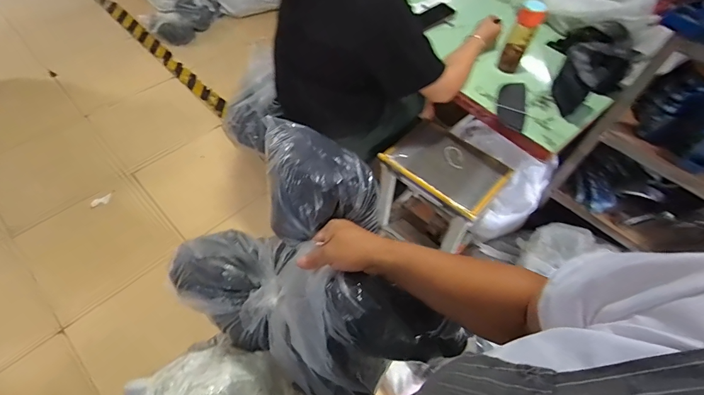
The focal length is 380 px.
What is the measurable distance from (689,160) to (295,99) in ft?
3.498

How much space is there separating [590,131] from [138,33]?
242.0cm

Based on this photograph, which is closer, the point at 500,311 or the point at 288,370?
the point at 500,311

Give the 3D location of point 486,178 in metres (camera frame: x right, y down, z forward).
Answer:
(0.400, -0.057, 1.120)

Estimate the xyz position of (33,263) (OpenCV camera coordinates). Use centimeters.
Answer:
(-124.5, 25.7, 147.3)

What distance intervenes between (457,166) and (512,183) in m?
0.184

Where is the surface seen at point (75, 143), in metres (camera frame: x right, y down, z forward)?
(-1.358, -0.267, 1.848)

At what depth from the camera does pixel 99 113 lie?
1.943 meters

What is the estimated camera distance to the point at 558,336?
0.273 meters

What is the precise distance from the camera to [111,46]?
2.176 meters

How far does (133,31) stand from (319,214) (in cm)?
239.3

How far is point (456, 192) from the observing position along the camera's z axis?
1087mm

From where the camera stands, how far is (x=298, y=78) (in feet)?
3.510

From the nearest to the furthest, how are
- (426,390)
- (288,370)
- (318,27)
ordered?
(426,390) < (288,370) < (318,27)

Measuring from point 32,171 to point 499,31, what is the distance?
203.1 cm

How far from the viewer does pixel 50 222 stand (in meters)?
1.561

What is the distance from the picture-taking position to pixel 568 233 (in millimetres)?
1235

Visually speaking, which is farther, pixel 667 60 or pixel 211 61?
pixel 211 61

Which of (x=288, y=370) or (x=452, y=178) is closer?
(x=288, y=370)

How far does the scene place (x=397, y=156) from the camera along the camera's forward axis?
44.89 inches

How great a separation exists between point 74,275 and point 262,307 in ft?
3.908

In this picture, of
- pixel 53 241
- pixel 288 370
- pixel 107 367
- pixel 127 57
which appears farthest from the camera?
pixel 127 57

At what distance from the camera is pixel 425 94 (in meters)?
1.085
